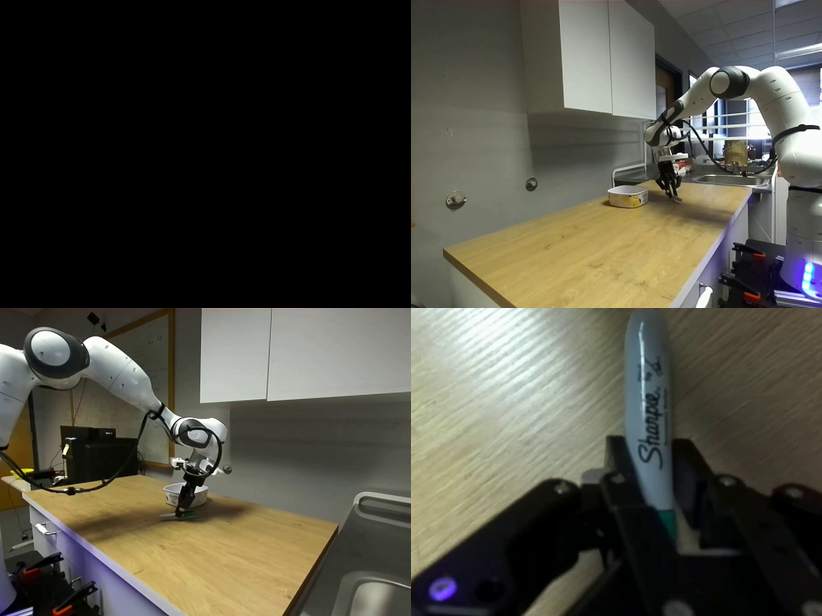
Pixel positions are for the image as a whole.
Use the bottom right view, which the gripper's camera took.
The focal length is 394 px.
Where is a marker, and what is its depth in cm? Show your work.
Position in the image: (648, 389)
Edges: (625, 425), (670, 423)
Apparent span = sqrt((670 - 625)^2 + (425 - 423)^2) = 45 px
True span: about 1.8 cm
Distance = focal length * true span / apparent span = 394 * 1.8 / 45 = 15.8 cm
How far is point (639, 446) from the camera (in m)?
0.156
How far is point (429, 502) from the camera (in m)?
0.196
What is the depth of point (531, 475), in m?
0.195
